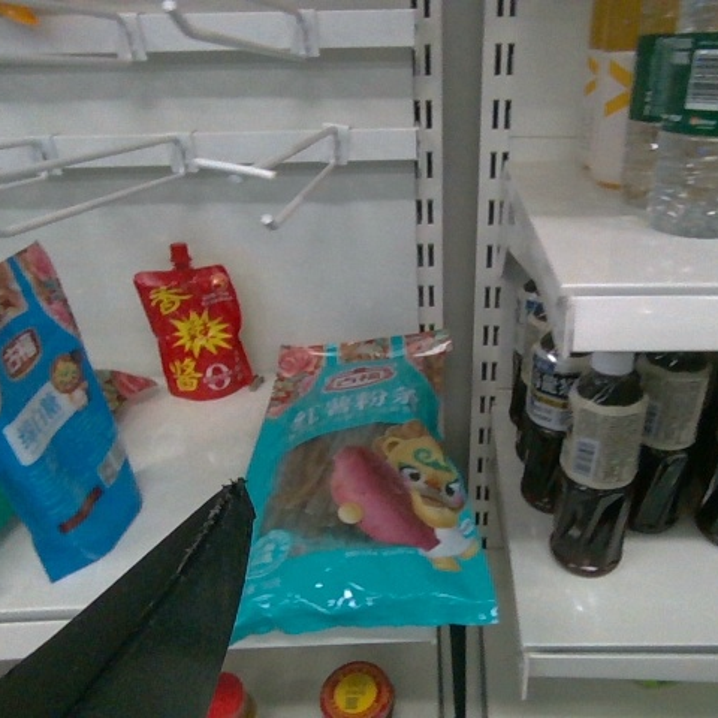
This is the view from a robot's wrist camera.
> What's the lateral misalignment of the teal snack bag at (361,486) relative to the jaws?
7.0 centimetres left.
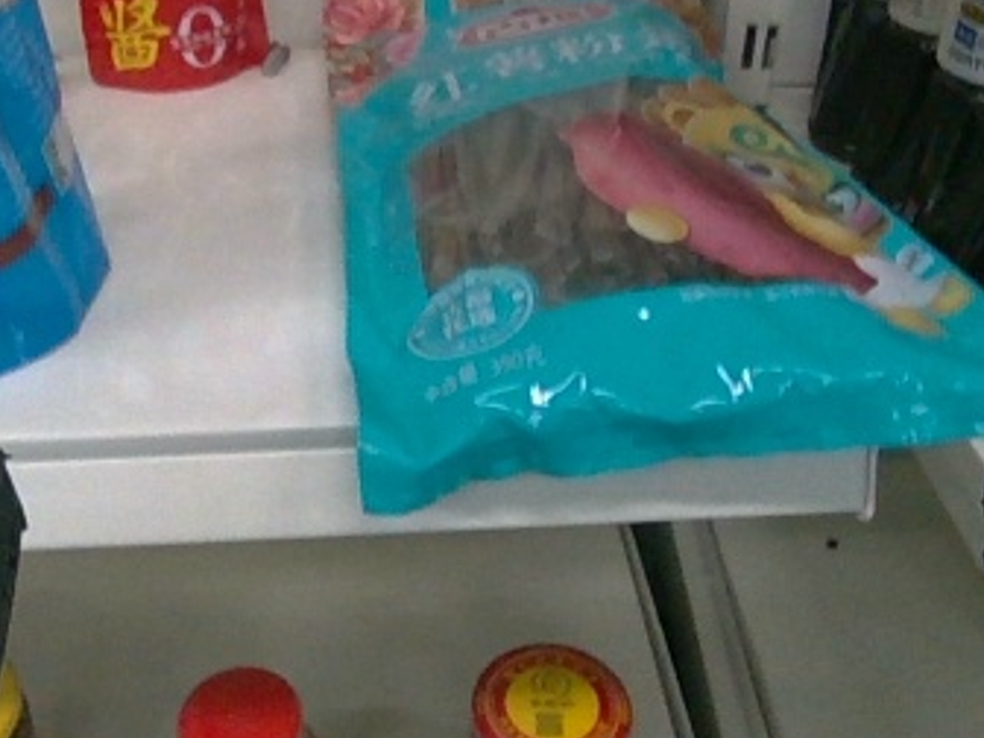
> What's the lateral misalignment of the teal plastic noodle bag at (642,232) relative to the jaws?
7.5 centimetres right.
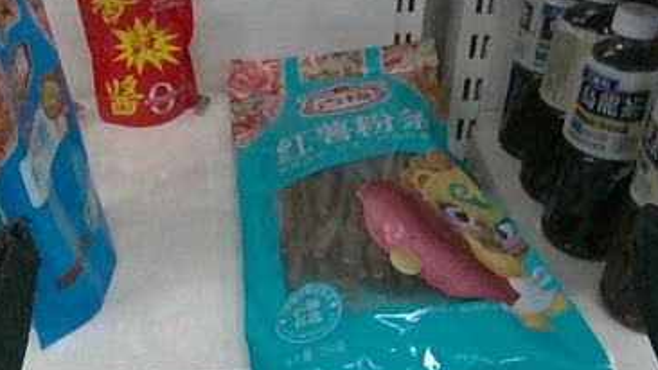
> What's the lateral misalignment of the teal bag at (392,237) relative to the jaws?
7.7 centimetres right.
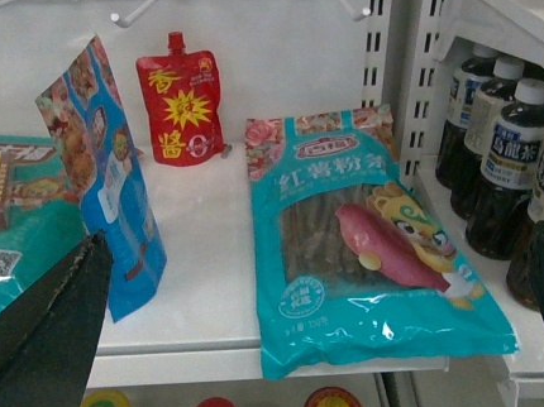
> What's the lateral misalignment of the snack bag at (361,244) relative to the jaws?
7.7 centimetres right.
